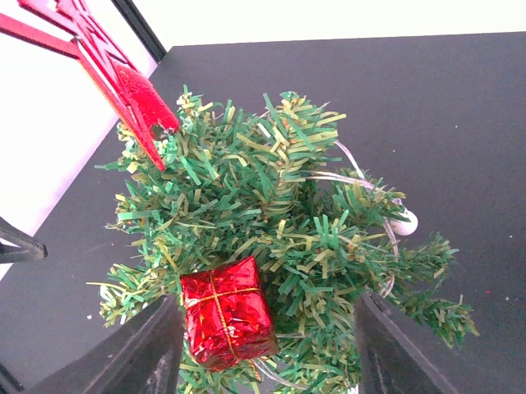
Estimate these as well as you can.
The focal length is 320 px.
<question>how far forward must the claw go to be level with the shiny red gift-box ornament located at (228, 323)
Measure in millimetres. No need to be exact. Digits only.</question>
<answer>15</answer>
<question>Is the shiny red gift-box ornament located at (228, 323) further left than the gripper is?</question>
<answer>Yes</answer>
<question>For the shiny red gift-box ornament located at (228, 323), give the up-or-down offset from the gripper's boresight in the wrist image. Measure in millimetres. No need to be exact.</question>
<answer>22 down</answer>
